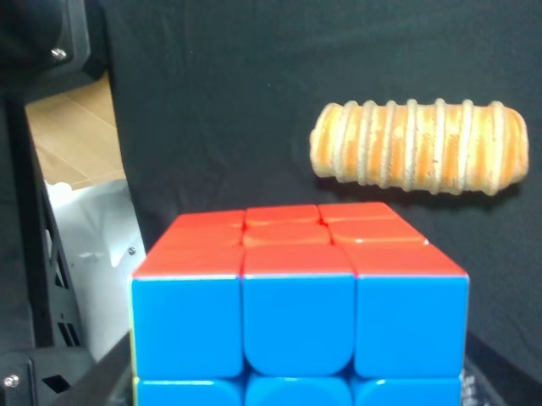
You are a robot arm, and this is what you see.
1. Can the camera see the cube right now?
yes
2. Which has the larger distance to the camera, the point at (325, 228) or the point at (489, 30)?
the point at (489, 30)
